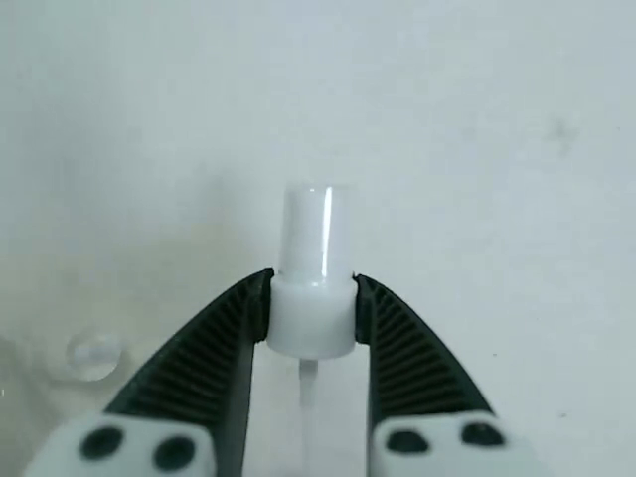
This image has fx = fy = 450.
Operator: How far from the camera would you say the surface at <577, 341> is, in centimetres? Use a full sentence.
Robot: The z-distance from the camera to the surface at <577, 341> is 18.5 centimetres.
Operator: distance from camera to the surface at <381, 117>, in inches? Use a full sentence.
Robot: From where the picture was taken, the surface at <381, 117> is about 7.3 inches away.
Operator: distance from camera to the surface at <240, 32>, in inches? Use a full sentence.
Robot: Looking through the camera, the surface at <240, 32> is about 7.4 inches away.
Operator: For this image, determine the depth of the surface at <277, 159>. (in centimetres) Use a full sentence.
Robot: In camera coordinates, the surface at <277, 159> has a depth of 19.0 centimetres.
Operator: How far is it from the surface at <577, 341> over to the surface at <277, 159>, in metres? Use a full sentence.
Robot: The 3D distance between the surface at <577, 341> and the surface at <277, 159> comes to 0.145 metres.
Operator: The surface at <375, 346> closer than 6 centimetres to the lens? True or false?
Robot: False.
